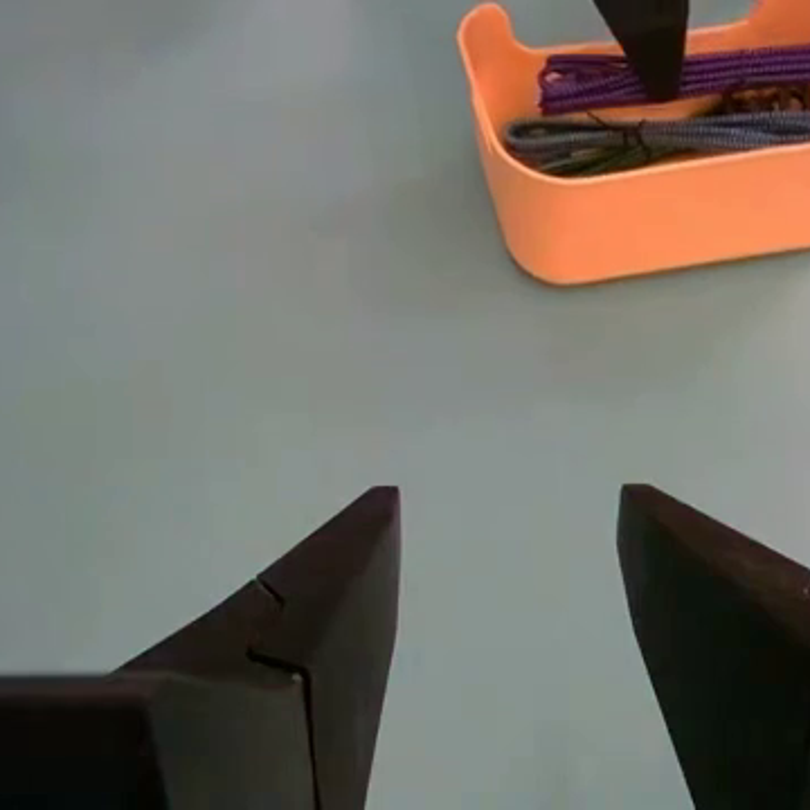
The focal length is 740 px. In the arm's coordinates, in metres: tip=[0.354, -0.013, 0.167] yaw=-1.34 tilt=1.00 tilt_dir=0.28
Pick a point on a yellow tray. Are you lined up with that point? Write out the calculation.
Yellow tray: at (709, 192)
Where the gripper would land, going straight down: (520, 754)
Error right in the picture ~ 0.087 m
Error up in the picture ~ 0.201 m
Picture right, in the arm's axes = (cos(yaw), sin(yaw)) = (cos(-1.34), sin(-1.34)) = (0.229, -0.973)
Picture up, in the arm's axes = (-sin(yaw), cos(yaw)) = (0.973, 0.229)
Move = error right * picture right + error up * picture up = 0.087 * (0.229, -0.973) + 0.201 * (0.973, 0.229) = (0.215, -0.039) m
Goal = tip + move = (0.354, -0.013) + (0.215, -0.039) = (0.569, -0.052) m
Length of the move = sqrt(0.215**2 + (-0.039)**2) = 0.219 m
Lined up (within 0.02 m)? 0.219 >= 0.02, so no
